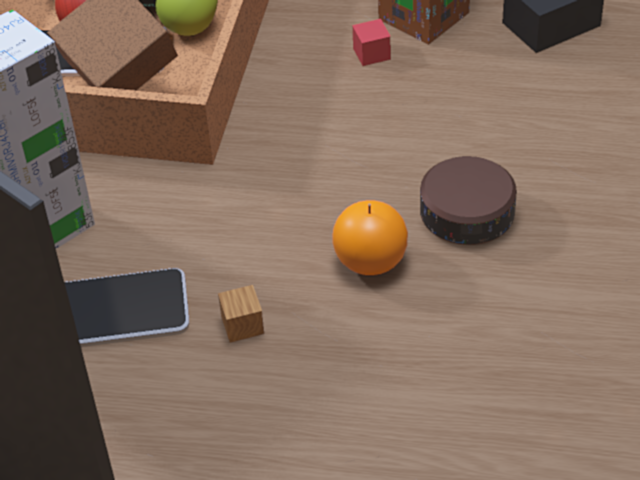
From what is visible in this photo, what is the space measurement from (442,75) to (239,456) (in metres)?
0.49

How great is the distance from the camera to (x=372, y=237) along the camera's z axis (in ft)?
3.90

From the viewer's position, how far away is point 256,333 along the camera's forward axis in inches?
46.70

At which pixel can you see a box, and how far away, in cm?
(113,43), 131.4 cm

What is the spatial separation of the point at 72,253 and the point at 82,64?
18.0 cm

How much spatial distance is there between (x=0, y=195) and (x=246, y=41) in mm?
773

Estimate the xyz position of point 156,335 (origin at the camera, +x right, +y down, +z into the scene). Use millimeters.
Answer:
(-137, 80, 1189)

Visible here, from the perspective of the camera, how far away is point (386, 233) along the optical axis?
3.909ft

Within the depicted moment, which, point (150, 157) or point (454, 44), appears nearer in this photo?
point (150, 157)

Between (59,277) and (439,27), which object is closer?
(59,277)

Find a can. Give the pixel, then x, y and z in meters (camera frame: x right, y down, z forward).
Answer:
[468, 200], at (0.129, -0.034, 1.239)

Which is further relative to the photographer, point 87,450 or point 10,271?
point 87,450

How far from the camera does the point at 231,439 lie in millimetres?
1117

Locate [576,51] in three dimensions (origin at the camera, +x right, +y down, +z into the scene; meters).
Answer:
(0.258, -0.189, 1.428)

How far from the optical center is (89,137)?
1338 millimetres

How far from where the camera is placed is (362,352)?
1.17 meters

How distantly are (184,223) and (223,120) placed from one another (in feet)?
0.42

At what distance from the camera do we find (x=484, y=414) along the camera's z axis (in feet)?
3.69

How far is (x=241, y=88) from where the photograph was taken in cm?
141.0
